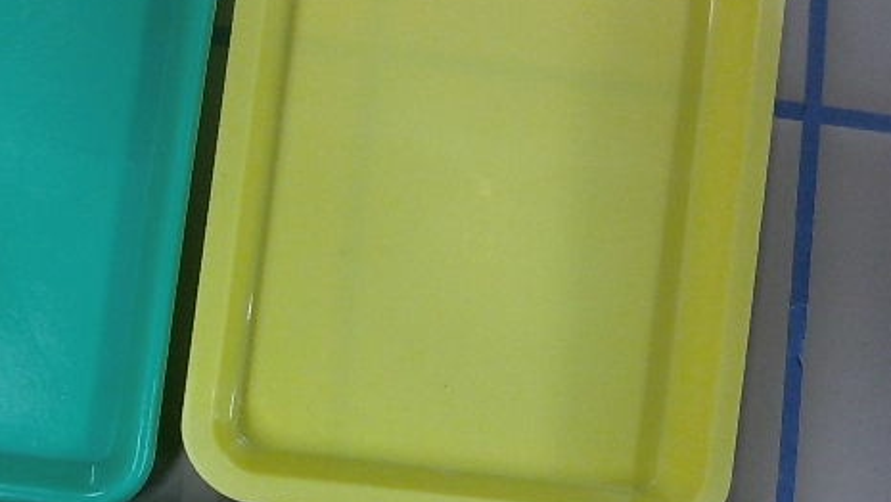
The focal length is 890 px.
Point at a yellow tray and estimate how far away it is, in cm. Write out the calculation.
Location: (487, 211)
Edges: (214, 174), (757, 233)
Apparent size = sqrt((757 - 214)^2 + (233 - 174)^2) = 546 px
True size ≈ 26.2 cm
Distance = focal length * true size / apparent size = 890 * 26.2 / 546 = 42.7 cm
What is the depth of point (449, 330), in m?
0.44
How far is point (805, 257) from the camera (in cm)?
46.7
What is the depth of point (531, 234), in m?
0.45
